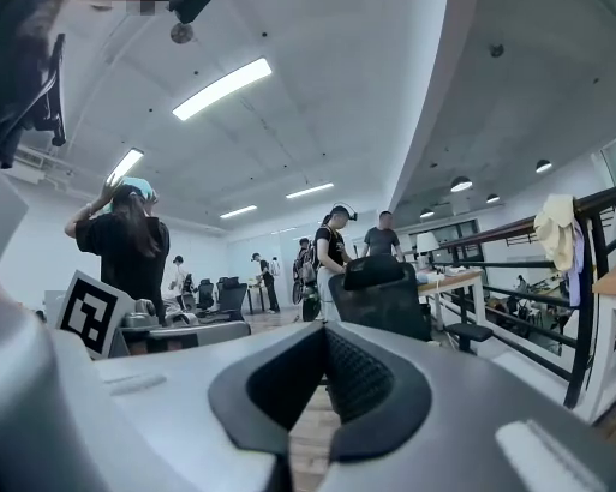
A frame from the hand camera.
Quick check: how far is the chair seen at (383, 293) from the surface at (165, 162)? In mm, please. 5004 mm
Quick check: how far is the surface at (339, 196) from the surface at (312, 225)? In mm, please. 1151 mm
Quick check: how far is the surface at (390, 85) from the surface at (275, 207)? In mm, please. 4475 mm
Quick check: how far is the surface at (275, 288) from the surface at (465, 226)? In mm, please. 7003 mm
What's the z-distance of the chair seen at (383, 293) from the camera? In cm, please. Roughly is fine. 95 cm
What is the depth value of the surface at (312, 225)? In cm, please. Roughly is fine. 526 cm
